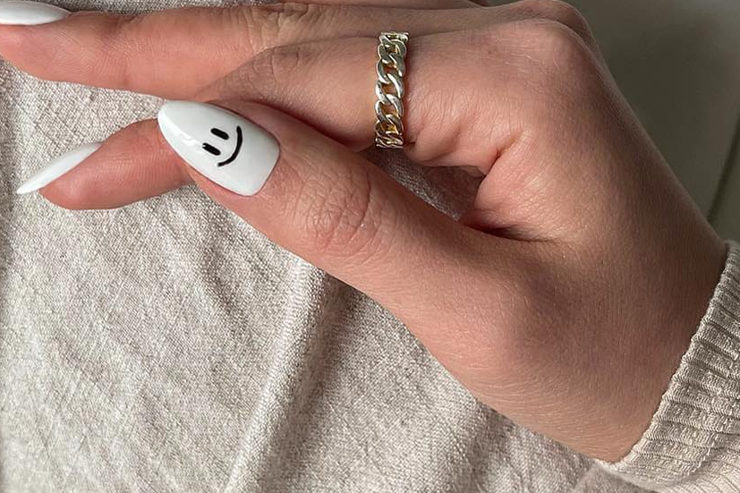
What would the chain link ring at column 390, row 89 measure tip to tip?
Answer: Maybe 19 mm.
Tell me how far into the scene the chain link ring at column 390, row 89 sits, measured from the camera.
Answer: Roughly 276 mm from the viewpoint.
